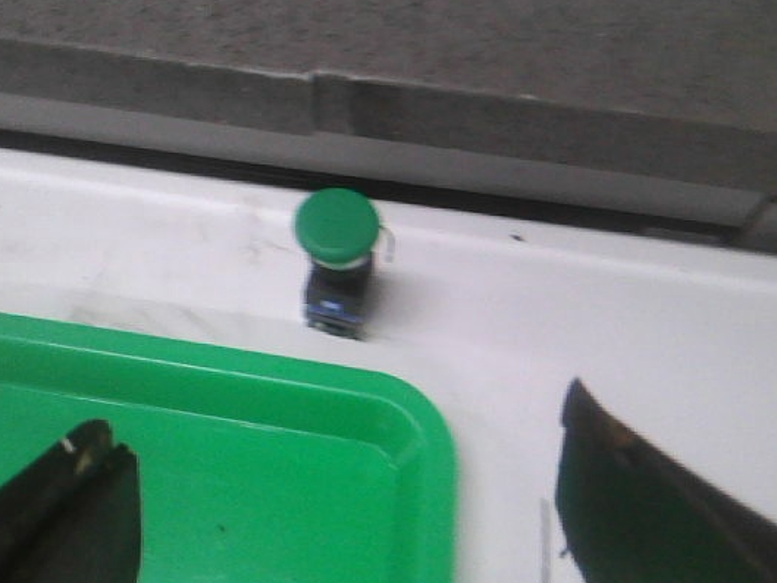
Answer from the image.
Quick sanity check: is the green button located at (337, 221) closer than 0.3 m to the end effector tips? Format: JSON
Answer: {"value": true}
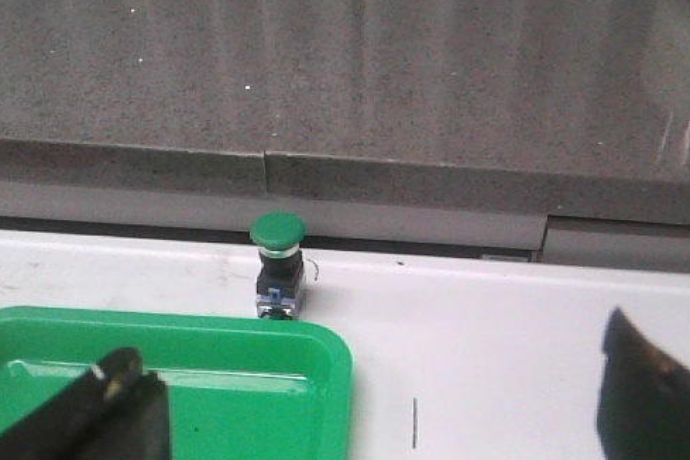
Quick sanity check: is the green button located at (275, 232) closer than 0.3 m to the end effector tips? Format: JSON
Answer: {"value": false}
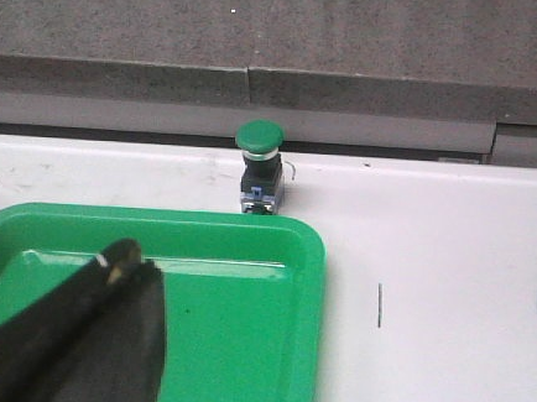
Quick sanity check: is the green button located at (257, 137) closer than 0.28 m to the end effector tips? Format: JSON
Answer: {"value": false}
